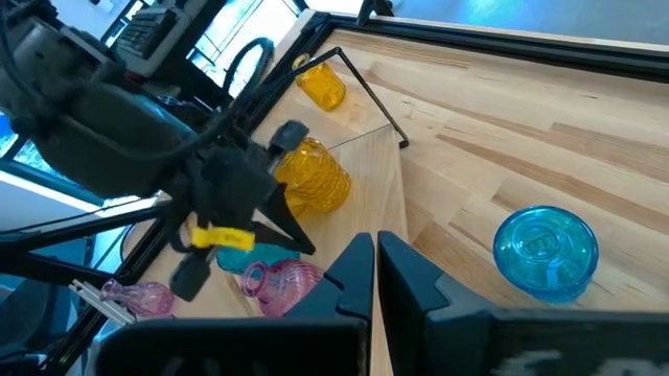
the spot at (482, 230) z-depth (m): 0.37
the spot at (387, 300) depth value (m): 0.08
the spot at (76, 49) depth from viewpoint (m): 0.21
